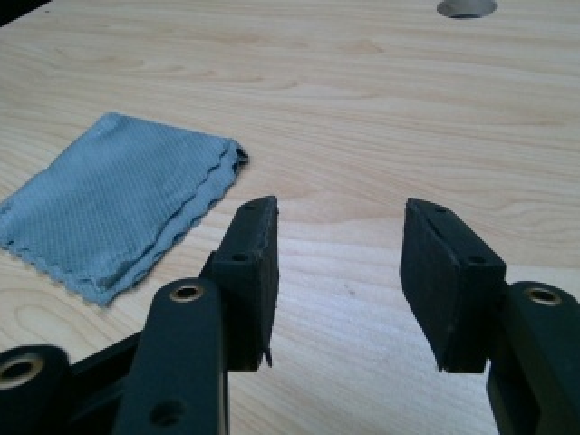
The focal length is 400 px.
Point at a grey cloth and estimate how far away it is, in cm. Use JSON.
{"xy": [102, 212], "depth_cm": 23.5}
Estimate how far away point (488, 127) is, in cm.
23.5
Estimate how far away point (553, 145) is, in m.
0.217
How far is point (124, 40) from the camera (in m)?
0.412
